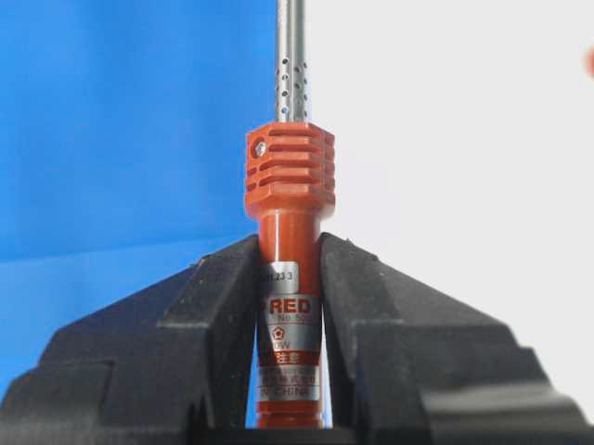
point <39, 44> to point <171, 321> depth separation: 20.2 cm.
point <128, 69> to the soldering iron at <290, 171> depth separation: 13.2 cm.
point <157, 122> to point <414, 285> depth separation: 17.0 cm.
d(point <39, 44>, the soldering iron at <290, 171>): 20.2 cm.
point <123, 15> depth from viewpoint: 28.7 cm.
point <157, 122> to point <51, 292> dist: 9.0 cm.
measured depth of point <51, 292>: 27.1 cm.
